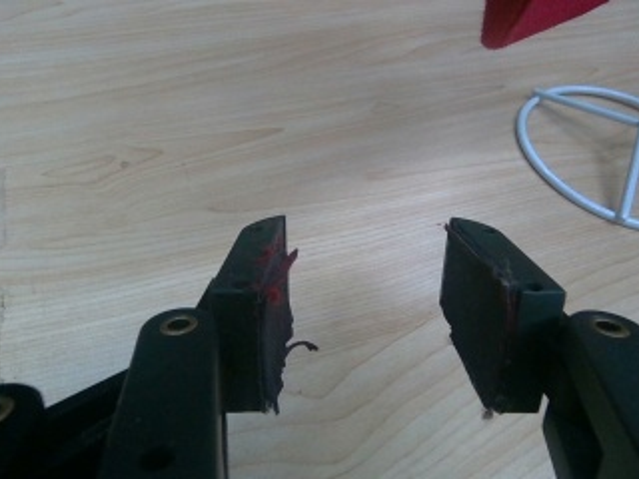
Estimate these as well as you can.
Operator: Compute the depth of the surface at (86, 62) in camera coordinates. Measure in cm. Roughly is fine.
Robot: I'd say 29 cm.
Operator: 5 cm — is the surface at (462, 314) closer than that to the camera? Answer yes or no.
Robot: no
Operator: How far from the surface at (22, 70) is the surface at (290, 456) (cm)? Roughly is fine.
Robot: Around 29 cm, point to point.
